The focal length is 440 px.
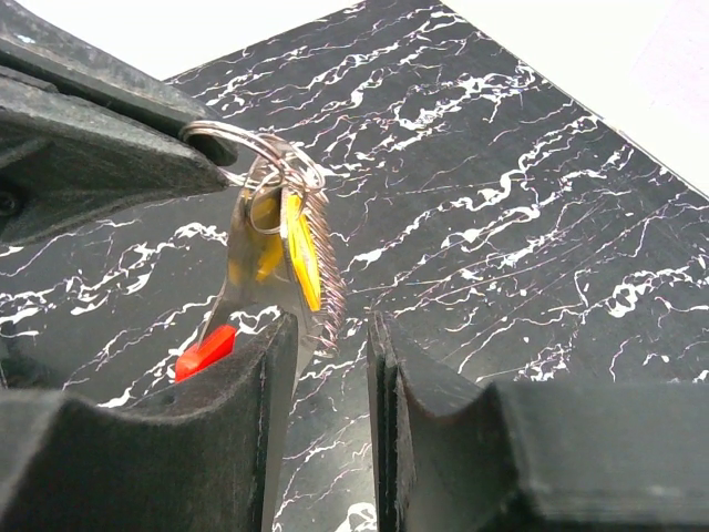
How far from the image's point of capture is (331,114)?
0.547m

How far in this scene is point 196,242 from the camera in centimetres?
45.5

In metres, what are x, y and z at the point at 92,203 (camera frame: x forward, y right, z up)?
(0.116, -0.070, 0.018)

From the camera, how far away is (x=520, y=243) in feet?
1.487

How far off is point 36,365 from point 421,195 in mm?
411

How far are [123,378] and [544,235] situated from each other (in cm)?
43.4

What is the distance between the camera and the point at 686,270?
0.438 metres

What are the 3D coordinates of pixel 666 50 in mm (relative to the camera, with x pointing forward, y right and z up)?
(475, 343, 242)

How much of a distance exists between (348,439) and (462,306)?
0.162 m

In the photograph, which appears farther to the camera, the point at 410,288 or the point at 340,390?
the point at 410,288

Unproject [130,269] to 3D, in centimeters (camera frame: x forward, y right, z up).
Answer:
(43.9, -22.8, 0.0)

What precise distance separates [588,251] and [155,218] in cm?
46.0

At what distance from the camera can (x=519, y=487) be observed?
0.107 feet

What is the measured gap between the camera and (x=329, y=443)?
1.176 ft

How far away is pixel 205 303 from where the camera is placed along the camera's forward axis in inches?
16.57

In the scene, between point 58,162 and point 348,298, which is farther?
point 348,298

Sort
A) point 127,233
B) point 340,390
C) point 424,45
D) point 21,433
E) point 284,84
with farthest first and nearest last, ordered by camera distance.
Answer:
point 424,45, point 284,84, point 127,233, point 340,390, point 21,433

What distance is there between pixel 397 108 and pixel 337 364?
0.339 metres

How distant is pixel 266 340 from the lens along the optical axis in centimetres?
11.1

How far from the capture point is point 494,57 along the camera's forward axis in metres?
0.604

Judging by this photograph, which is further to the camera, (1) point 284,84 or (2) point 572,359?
(1) point 284,84

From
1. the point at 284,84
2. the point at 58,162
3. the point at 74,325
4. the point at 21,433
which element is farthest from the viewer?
the point at 284,84

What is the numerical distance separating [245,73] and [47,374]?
430 mm
